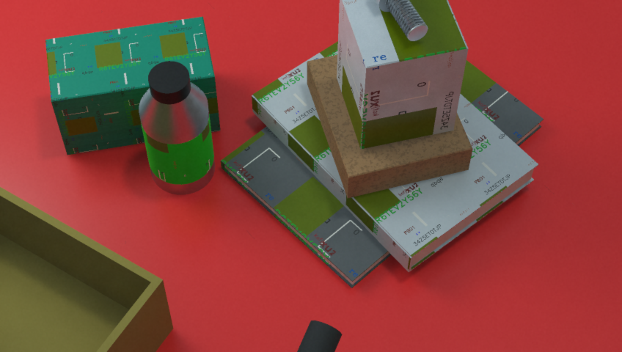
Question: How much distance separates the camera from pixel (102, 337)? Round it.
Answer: Roughly 85cm.

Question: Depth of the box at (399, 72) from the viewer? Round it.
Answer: Roughly 80cm.

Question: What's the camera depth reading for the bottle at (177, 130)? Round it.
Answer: Roughly 85cm.

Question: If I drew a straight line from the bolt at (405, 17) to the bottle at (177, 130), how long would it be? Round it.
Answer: Roughly 19cm.

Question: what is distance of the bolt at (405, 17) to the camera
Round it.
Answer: Roughly 79cm.

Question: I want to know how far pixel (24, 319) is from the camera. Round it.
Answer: Roughly 86cm.

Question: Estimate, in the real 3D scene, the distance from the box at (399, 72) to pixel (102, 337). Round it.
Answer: Roughly 29cm.

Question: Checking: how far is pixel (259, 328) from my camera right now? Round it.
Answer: Roughly 86cm.

